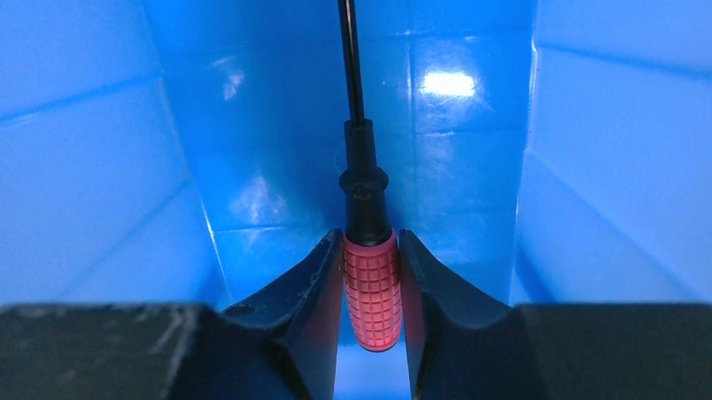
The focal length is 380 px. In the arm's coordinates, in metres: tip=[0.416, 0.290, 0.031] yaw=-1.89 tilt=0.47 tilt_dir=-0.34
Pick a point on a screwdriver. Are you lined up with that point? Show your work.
Screwdriver: at (361, 184)
Going straight down, the gripper lands at: (372, 235)
Offset right in the picture ~ -0.003 m
Offset up in the picture ~ 0.028 m
Picture right, in the arm's axes = (cos(yaw), sin(yaw)) = (cos(-1.89), sin(-1.89)) = (-0.314, -0.949)
Picture up, in the arm's axes = (-sin(yaw), cos(yaw)) = (0.949, -0.314)
Move = offset right * picture right + offset up * picture up = -0.003 * (-0.314, -0.949) + 0.028 * (0.949, -0.314) = (0.028, -0.006) m
New position = tip + move = (0.416, 0.290) + (0.028, -0.006) = (0.444, 0.284) m
Distance to move = sqrt(0.028**2 + (-0.006)**2) = 0.029 m
Lined up (within 0.02 m)? 0.029 >= 0.02, so no
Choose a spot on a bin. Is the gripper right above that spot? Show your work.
Bin: at (89, 151)
Going straight down, the gripper lands at: (372, 235)
Offset right in the picture ~ -0.069 m
Offset up in the picture ~ 0.048 m
Picture right, in the arm's axes = (cos(yaw), sin(yaw)) = (cos(-1.89), sin(-1.89)) = (-0.314, -0.949)
Picture up, in the arm's axes = (-sin(yaw), cos(yaw)) = (0.949, -0.314)
Move = offset right * picture right + offset up * picture up = -0.069 * (-0.314, -0.949) + 0.048 * (0.949, -0.314) = (0.067, 0.050) m
New position = tip + move = (0.416, 0.290) + (0.067, 0.050) = (0.483, 0.340) m
Distance to move = sqrt(0.067**2 + 0.050**2) = 0.084 m
Lined up (within 0.02 m)? 0.084 >= 0.02, so no
